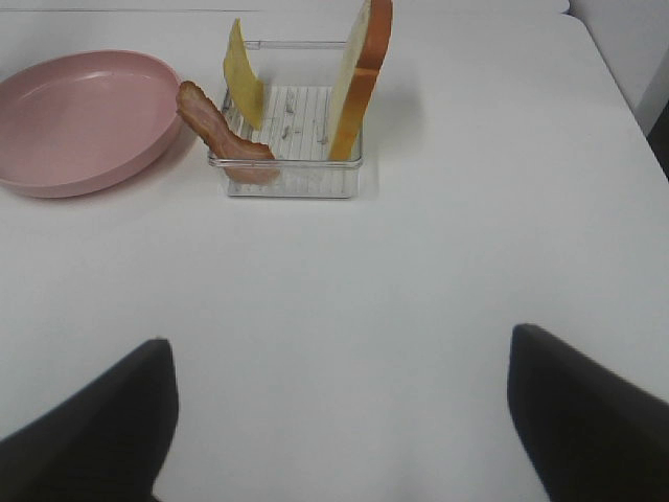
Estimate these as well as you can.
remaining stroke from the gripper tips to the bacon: 34.0 cm.
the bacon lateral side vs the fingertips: Left.
